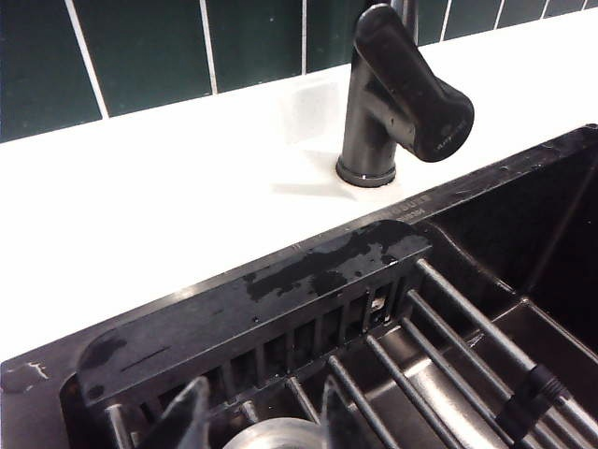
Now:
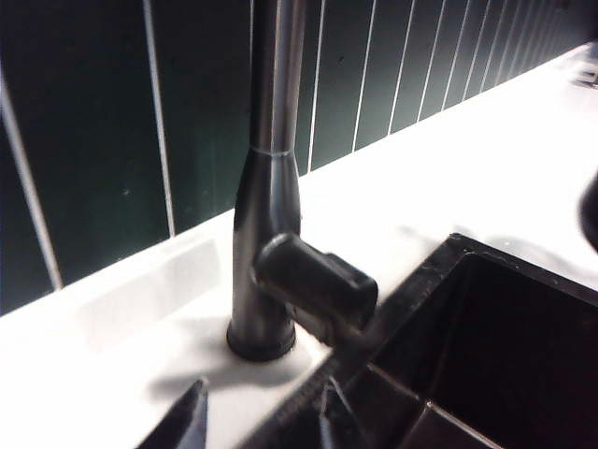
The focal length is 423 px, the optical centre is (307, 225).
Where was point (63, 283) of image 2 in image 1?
[218, 90]
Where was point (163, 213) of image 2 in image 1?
[299, 47]
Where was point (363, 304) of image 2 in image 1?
[455, 121]
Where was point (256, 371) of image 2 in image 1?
[354, 191]
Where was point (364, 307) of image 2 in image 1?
[457, 126]
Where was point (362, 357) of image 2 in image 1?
[452, 198]
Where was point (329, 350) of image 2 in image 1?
[423, 190]
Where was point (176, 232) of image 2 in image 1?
[307, 70]
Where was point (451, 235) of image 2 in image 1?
[587, 125]
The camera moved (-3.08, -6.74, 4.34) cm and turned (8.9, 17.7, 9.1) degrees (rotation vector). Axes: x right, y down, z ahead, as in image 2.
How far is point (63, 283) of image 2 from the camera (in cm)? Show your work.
Match in image 1: (218, 90)
Lens distortion: small
With the camera's turn undone = (218, 90) rotated by (-8.9, -17.7, -9.1) degrees = (56, 175)
Shift in y = 175 - 283 = -108 px
Pixels from centre = 175 - 225 = -50 px
Depth = (focal length * move down - pixels from centre * move ahead) / shift = (423 * (-6.74) - (-50) * 4.34) / (-108) = (-2851.02 - (-217)) / (-108) = -2634.02 / (-108) = 24.4 cm
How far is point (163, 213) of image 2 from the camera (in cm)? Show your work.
Match in image 1: (299, 47)
Lens distortion: small
With the camera's turn undone = (299, 47) rotated by (-8.9, -17.7, -9.1) degrees = (143, 126)
Shift in y = 126 - 213 = -87 px
Pixels from centre = 126 - 225 = -99 px
Depth = (focal length * move down - pixels from centre * move ahead) / shift = (423 * (-6.74) - (-99) * 4.34) / (-87) = (-2851.02 - (-429.66)) / (-87) = -2421.36 / (-87) = 27.8 cm
